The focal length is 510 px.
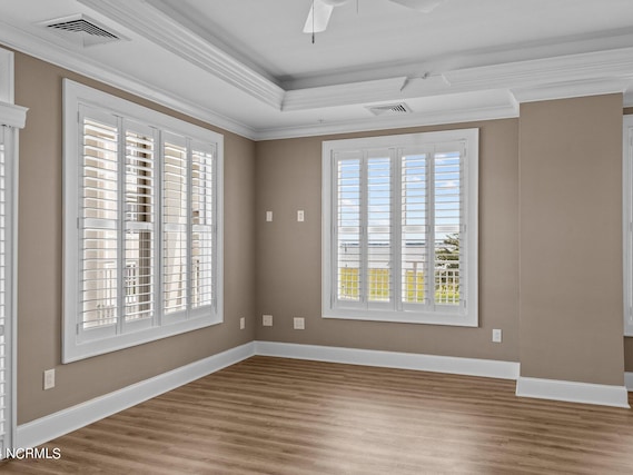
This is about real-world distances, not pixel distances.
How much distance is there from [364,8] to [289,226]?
279 centimetres

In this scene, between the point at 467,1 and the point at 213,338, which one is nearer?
the point at 467,1

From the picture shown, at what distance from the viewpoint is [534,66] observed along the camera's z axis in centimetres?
406

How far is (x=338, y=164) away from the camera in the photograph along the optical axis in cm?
553

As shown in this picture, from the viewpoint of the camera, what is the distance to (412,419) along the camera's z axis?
12.1 ft

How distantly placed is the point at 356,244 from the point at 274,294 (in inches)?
45.0

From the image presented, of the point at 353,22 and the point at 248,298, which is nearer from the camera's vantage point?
the point at 353,22

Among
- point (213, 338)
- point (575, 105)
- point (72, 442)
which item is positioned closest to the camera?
point (72, 442)

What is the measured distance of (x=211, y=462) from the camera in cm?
299

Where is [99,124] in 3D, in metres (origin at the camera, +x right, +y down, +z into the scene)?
(-1.58, -0.82, 3.70)

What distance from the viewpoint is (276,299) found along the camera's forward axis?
581cm

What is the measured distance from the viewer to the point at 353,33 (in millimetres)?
3853

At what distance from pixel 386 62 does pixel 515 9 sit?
1.27 metres

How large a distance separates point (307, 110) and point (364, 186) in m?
1.03

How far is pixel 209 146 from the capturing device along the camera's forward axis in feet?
16.5

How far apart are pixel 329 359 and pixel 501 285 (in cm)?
195

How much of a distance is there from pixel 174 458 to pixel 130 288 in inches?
58.2

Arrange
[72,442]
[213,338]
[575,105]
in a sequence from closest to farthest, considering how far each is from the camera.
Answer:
[72,442], [575,105], [213,338]

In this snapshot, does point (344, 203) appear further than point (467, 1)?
Yes

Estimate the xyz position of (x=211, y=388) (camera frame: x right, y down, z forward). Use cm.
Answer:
(-92, 133, 449)

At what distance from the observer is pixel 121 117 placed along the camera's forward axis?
3.91 meters

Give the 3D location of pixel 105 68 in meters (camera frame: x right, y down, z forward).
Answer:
(-1.53, -1.22, 3.69)

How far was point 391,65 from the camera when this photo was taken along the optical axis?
4.51 m
